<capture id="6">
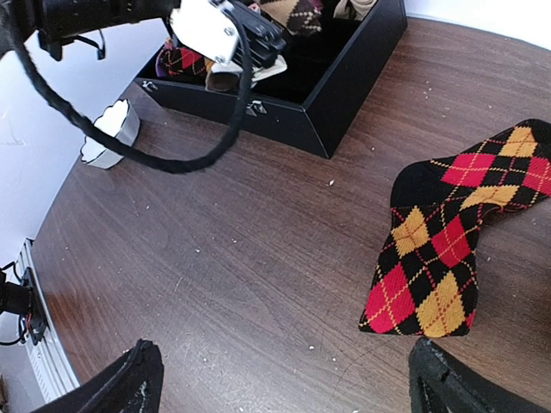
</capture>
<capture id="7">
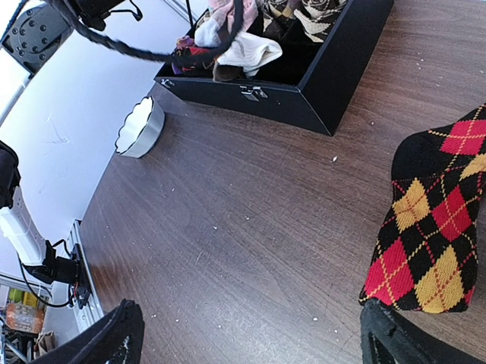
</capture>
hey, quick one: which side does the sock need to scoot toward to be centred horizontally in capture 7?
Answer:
left
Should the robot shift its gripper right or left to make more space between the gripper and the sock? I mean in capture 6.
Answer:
left
